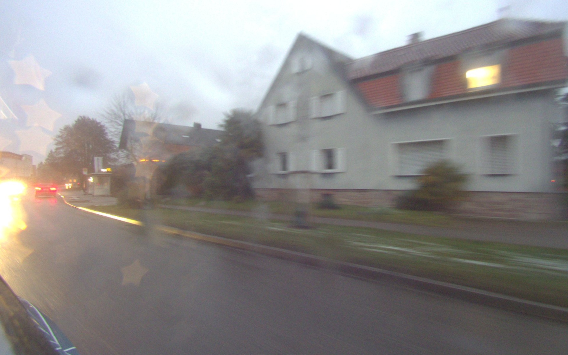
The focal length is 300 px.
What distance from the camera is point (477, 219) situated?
1113 centimetres

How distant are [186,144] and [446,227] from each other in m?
40.3

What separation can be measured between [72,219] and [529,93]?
19.2m

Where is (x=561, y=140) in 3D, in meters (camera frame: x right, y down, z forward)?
(9.35, -1.16, 9.81)

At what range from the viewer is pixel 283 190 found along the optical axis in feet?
56.8

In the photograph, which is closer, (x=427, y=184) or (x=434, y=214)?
(x=434, y=214)

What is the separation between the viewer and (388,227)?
32.2 feet

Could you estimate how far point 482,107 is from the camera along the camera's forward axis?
1119 centimetres

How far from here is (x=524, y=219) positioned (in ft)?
34.1

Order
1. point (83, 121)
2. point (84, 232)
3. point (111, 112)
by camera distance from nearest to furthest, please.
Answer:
point (84, 232), point (111, 112), point (83, 121)

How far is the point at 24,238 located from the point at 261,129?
1231 centimetres

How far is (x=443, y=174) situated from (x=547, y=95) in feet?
13.3

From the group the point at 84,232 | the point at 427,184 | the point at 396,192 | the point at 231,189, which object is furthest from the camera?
the point at 231,189

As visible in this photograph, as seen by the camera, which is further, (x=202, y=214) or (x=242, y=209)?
(x=242, y=209)

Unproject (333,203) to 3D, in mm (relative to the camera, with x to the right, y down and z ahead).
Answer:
(2454, 1208, 13432)

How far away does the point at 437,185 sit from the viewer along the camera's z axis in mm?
11857

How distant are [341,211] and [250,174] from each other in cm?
930

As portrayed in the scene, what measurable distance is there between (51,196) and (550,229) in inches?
1563

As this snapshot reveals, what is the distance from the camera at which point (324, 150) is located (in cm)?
1558

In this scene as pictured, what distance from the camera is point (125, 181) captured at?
3116 cm

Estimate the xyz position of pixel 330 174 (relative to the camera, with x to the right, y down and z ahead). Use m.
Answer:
(2.61, -0.09, 15.30)

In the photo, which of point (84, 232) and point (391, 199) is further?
point (391, 199)

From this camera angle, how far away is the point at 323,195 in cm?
1568
